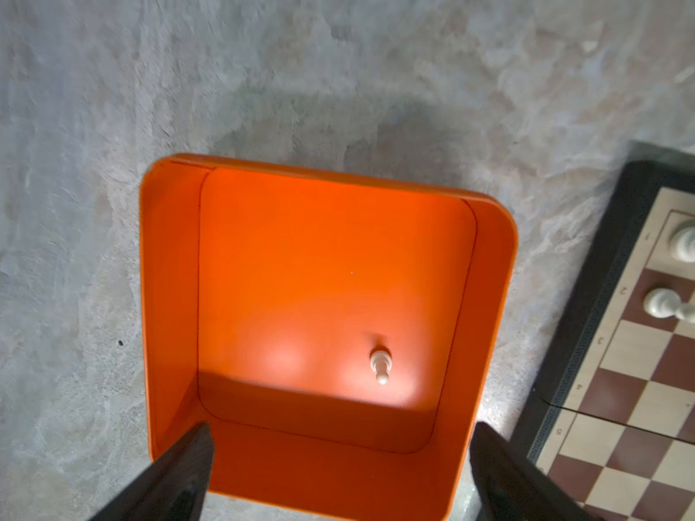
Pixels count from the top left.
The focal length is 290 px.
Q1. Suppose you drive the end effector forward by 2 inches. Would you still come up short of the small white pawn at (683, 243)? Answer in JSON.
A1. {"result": true}

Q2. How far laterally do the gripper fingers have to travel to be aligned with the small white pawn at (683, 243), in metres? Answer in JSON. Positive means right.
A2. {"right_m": 0.191}

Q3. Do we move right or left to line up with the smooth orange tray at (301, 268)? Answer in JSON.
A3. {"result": "left"}

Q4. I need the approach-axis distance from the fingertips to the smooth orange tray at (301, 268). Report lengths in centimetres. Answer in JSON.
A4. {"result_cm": 12.0}

